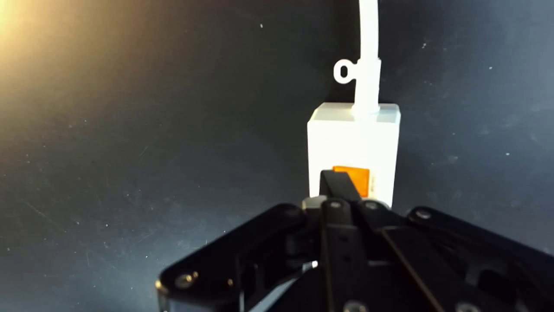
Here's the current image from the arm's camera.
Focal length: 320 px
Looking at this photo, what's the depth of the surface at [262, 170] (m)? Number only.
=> 0.256
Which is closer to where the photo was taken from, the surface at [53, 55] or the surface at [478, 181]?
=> surface at [478, 181]
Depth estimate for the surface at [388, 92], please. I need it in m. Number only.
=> 0.200
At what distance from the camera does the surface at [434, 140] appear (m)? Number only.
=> 0.204
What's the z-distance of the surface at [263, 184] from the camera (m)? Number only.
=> 0.262
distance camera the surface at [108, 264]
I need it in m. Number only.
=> 0.394
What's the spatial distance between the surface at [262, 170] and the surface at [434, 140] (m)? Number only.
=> 0.127
